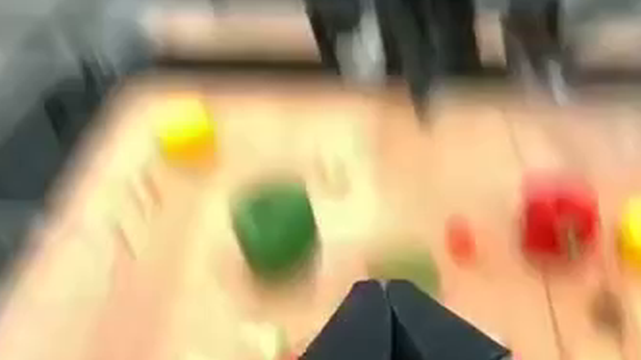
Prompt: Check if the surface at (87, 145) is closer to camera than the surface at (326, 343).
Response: No.

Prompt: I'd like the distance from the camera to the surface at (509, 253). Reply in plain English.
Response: Somewhere near 56.1 cm.

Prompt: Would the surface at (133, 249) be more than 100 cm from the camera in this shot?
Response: No.

